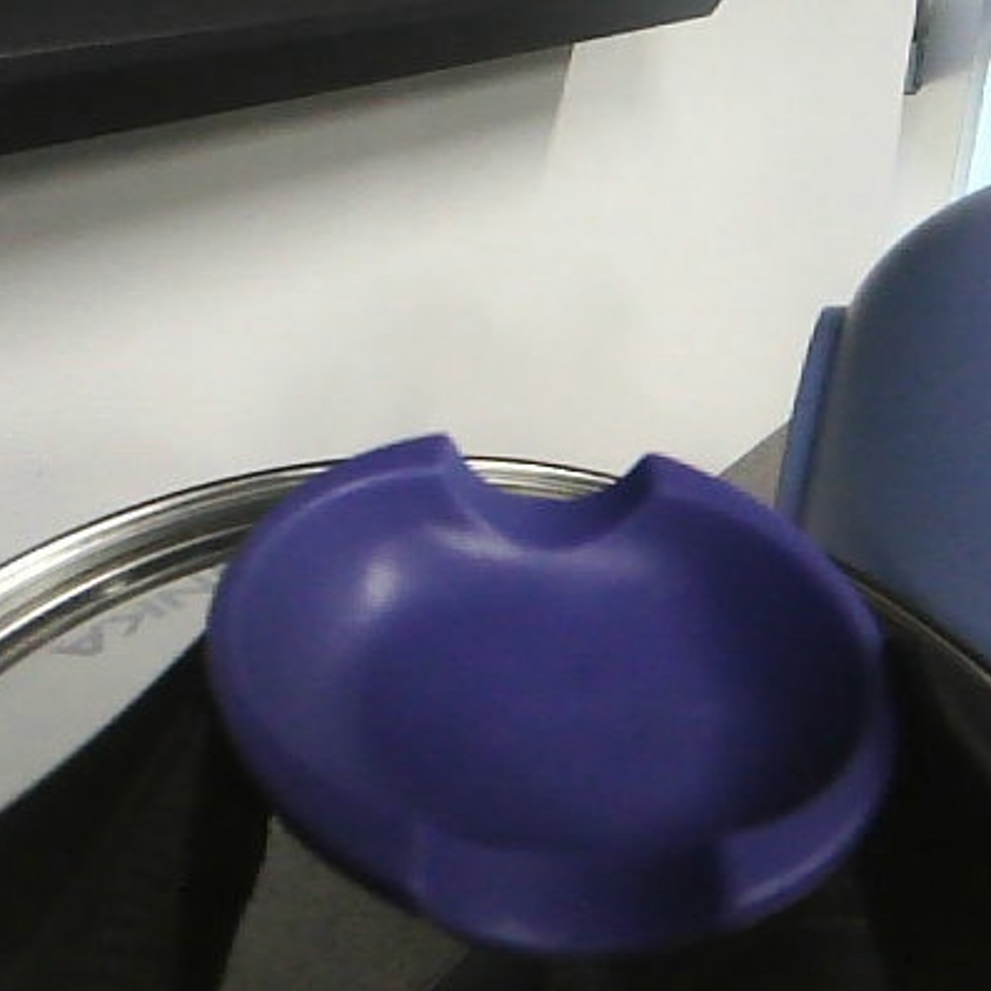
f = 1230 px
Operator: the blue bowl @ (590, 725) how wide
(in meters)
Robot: 0.056
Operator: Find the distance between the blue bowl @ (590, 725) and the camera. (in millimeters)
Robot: 109
